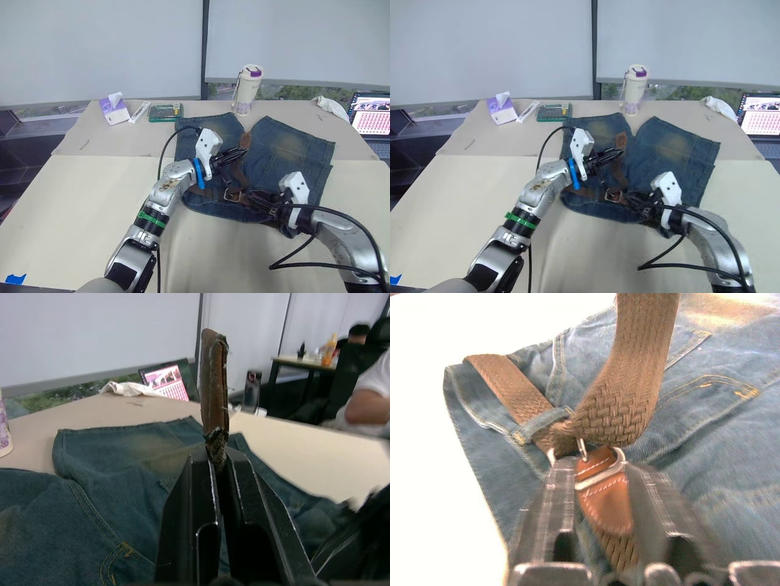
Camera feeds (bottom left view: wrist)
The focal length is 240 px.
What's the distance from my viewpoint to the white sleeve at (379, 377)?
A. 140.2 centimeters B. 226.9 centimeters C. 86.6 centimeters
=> C
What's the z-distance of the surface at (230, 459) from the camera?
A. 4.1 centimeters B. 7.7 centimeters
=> B
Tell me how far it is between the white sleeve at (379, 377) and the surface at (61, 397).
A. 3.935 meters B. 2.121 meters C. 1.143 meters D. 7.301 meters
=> C
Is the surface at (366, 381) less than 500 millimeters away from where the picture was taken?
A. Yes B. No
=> B
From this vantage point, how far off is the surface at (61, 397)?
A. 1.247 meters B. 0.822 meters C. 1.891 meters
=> B
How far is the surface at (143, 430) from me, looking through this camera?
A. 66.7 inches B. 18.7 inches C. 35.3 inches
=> B
